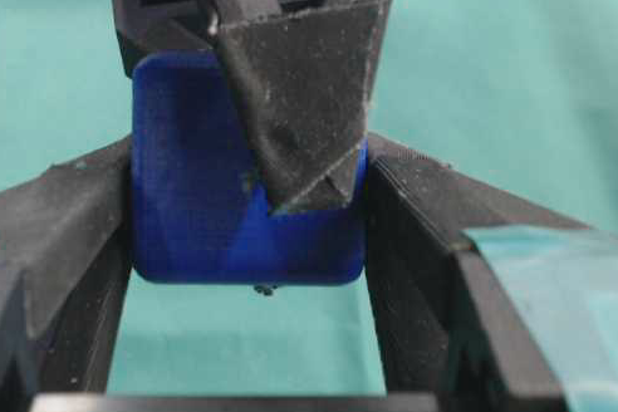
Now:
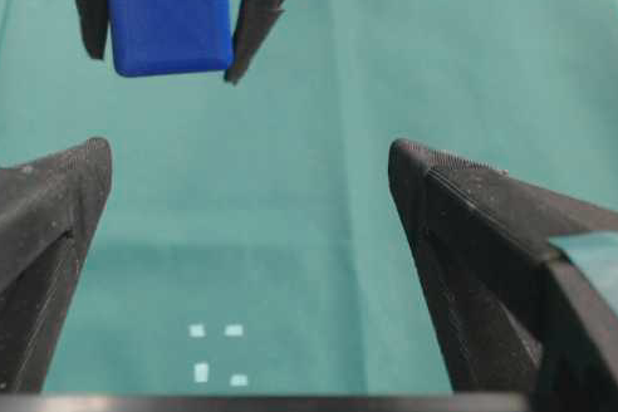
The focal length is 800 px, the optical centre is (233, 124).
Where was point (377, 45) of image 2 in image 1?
[382, 97]
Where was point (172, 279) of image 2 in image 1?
[165, 373]
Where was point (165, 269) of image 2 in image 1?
[157, 361]
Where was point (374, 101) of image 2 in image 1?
hidden
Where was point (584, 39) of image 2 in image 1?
[605, 84]
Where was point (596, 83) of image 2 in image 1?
out of view
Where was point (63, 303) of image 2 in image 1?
on the gripper
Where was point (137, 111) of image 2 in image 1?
hidden
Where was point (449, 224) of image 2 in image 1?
on the gripper
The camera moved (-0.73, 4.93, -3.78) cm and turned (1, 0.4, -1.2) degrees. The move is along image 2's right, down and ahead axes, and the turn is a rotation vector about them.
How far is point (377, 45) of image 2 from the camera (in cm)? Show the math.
Same point in image 1: (382, 97)
Lens distortion: small
Without the rotation = (382, 97) rotated by (-1, -0.4, 1.2) degrees = (377, 114)
Parallax in y = 114 - 45 = 69 px
Pixels from centre = 114 - 124 = -10 px
Depth = (focal length * move down - pixels from centre * move ahead) / parallax = (800 * 4.93 - (-10) * (-3.78)) / 69 = (3944 - 37.8) / 69 = 3906.2 / 69 = 56.6 cm
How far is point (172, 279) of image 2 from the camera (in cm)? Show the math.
Same point in image 1: (165, 373)
Lens distortion: small
Without the rotation = (165, 373) rotated by (-1, -0.4, 1.2) degrees = (154, 387)
Parallax in y = 387 - 279 = 108 px
Pixels from centre = 387 - 124 = 263 px
Depth = (focal length * move down - pixels from centre * move ahead) / parallax = (800 * 4.93 - 263 * (-3.78)) / 108 = (3944 - (-994.14)) / 108 = 4938.14 / 108 = 45.7 cm
